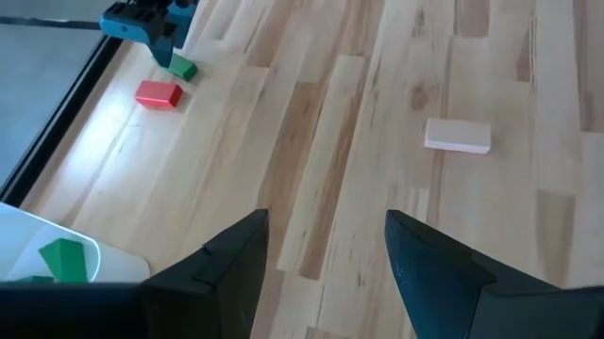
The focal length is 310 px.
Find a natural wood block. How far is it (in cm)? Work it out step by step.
Position in the image: (460, 136)
Endpoints: (456, 151), (460, 120)
Apparent size = √((460 − 456)² + (151 − 120)²) = 31 px
Real size ≈ 3.3 cm
Distance from the camera = focal length × real size ÷ apparent size = 310 × 3.3 ÷ 31 = 33.0 cm
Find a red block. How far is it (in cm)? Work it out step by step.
Position in the image: (158, 94)
Endpoints: (157, 107), (160, 82)
Apparent size = √((160 − 157)² + (107 − 82)²) = 25 px
Real size ≈ 3.6 cm
Distance from the camera = focal length × real size ÷ apparent size = 310 × 3.6 ÷ 25 = 44.6 cm
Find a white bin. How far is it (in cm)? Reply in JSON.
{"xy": [28, 232], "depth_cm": 36.0}
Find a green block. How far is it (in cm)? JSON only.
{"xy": [61, 253], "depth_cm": 31.6}
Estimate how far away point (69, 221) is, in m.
0.38
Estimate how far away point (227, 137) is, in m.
0.38
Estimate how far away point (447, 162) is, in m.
0.32
